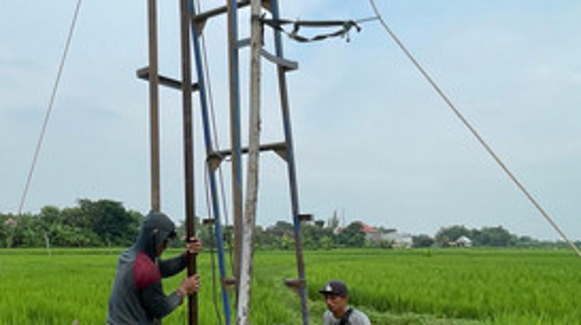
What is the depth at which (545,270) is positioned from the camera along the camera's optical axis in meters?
18.1

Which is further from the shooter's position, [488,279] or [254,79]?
[488,279]

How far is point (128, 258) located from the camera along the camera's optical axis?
10.2ft

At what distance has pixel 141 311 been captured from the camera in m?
3.05

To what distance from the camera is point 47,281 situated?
10295 mm

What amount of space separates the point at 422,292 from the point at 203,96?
8.35 meters

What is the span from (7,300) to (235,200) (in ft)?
18.2

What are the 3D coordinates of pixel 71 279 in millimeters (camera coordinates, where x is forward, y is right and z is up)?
(11088, -4548, -2412)

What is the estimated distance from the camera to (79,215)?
42.8 m

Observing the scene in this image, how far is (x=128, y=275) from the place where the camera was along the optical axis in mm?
3014

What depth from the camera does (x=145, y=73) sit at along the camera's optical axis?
135 inches

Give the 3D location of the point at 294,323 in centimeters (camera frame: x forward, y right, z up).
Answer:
(826, 2, -235)

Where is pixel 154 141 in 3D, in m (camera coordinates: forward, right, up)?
(3.43, -0.84, 0.13)

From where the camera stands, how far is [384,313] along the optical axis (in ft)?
32.5

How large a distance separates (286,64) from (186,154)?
0.76 meters

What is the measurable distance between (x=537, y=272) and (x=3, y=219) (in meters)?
39.6

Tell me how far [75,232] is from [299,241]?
39.2m

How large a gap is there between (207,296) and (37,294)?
8.39 feet

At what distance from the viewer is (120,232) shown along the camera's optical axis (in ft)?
140

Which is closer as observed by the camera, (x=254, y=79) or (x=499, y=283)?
(x=254, y=79)
